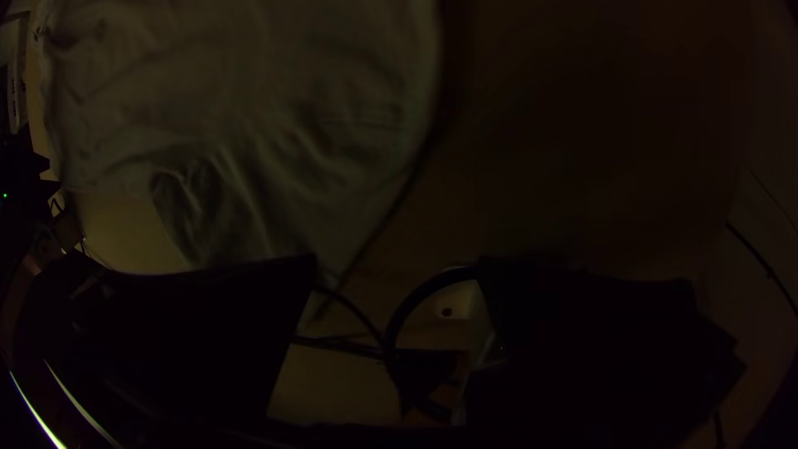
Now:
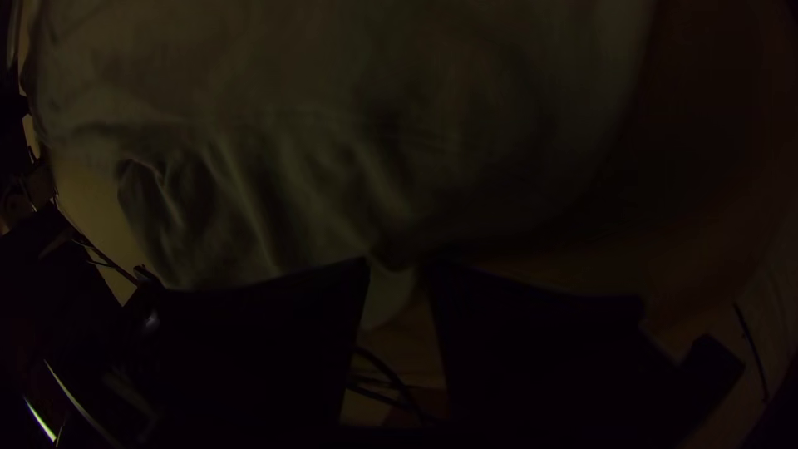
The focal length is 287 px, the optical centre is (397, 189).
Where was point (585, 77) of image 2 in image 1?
[416, 51]
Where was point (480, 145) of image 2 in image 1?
[363, 112]
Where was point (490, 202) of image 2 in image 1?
[383, 148]
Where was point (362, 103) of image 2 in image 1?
[294, 106]
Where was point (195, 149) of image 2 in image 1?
[206, 156]
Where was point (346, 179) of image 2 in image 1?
[295, 153]
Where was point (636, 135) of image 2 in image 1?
[477, 76]
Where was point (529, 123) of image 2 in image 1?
[388, 91]
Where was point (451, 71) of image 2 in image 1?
[335, 75]
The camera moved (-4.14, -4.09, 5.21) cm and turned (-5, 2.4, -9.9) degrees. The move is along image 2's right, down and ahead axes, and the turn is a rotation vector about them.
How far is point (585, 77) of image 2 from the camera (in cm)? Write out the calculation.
In image 1: (416, 51)
Lens distortion: too large to triangulate
Depth ≈ 6.9 cm
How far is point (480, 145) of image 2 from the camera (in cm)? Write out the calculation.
In image 1: (363, 112)
Lens distortion: small
Without the rotation = (363, 112) rotated by (5, -2.4, 9.9) degrees = (366, 78)
Shift in x = 366 − 480 = -114 px
Pixels from centre = 366 − 397 = -31 px
Depth = (focal length × move right − pixels from centre × move ahead) / shift = (287 × (-4.14) − (-31) × 5.21) / (-114) = (-1188.18 − (-161.51)) / (-114) = -1026.67 / (-114) = 9.0 cm
